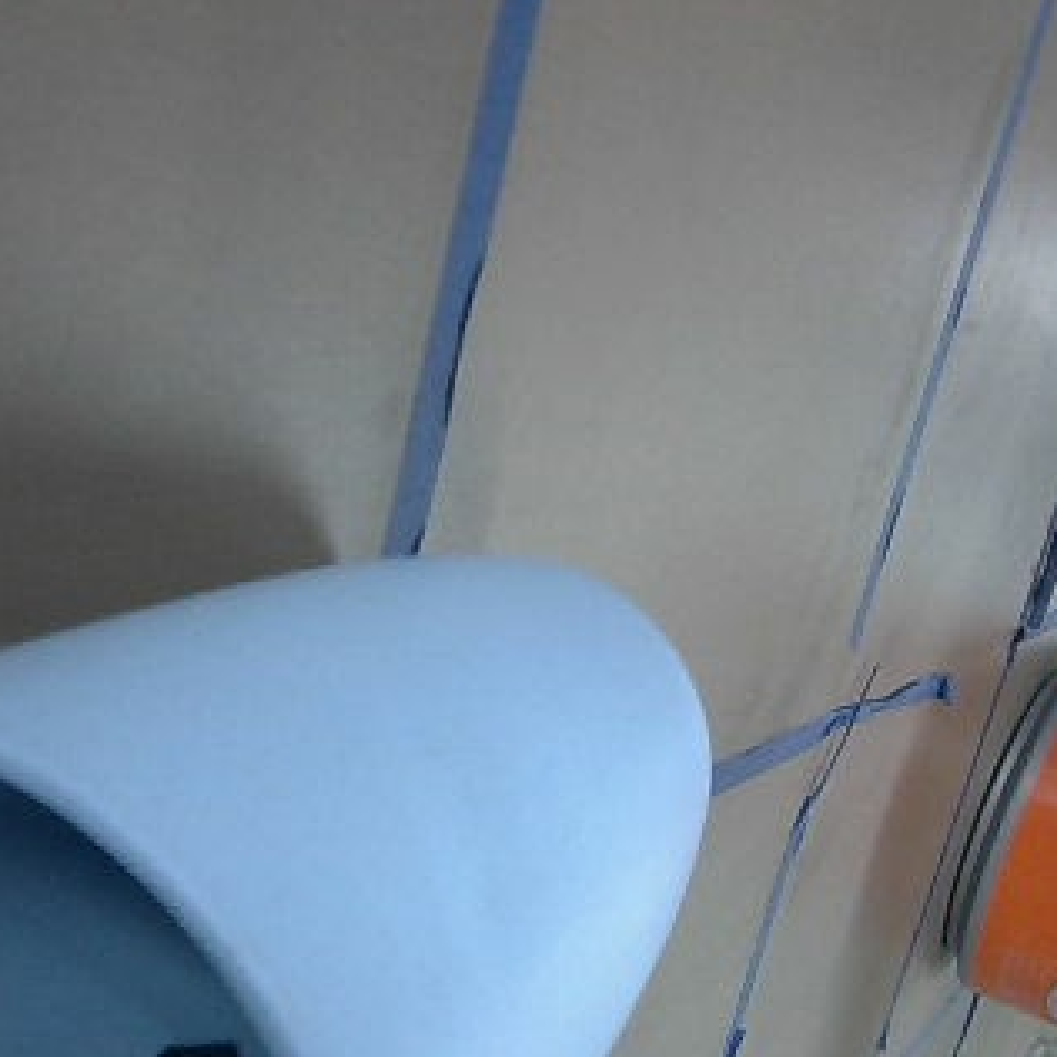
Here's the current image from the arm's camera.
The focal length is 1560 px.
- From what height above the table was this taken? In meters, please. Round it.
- 0.13 metres
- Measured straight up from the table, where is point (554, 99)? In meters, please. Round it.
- 0.00 metres
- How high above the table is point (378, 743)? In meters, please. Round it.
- 0.05 metres
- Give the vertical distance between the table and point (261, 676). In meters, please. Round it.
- 0.04 metres
